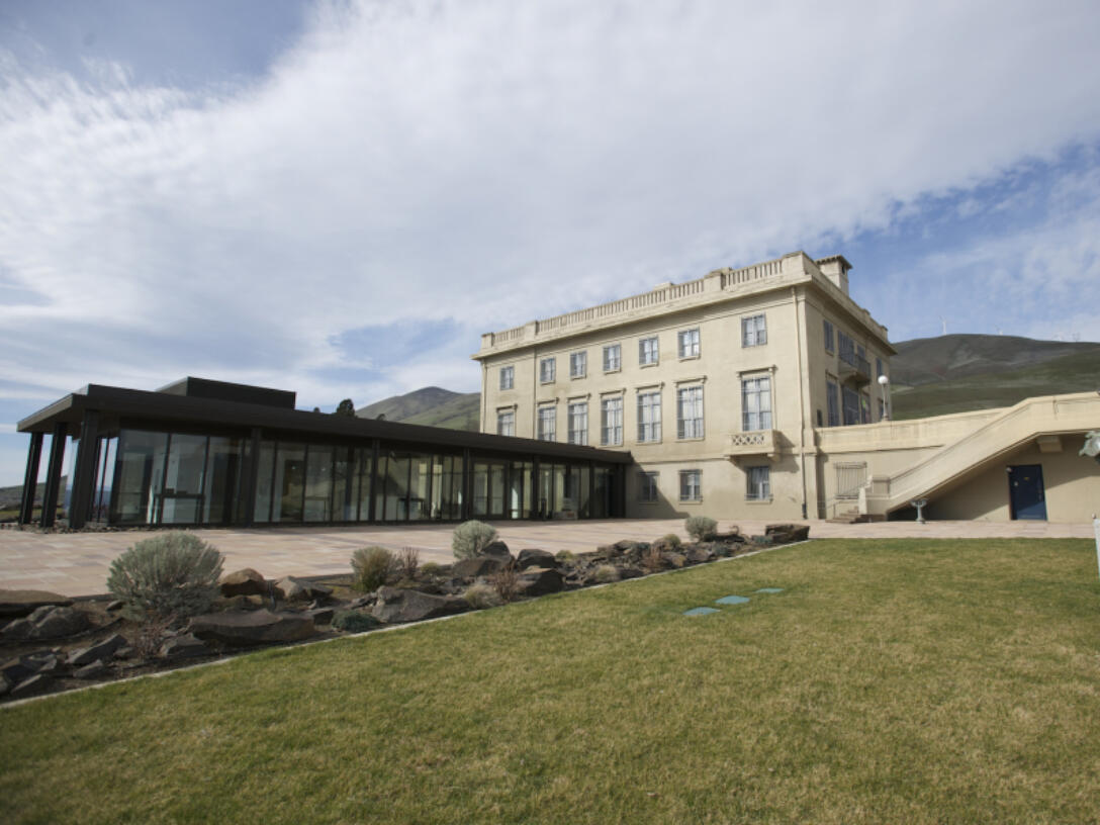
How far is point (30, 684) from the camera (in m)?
4.562
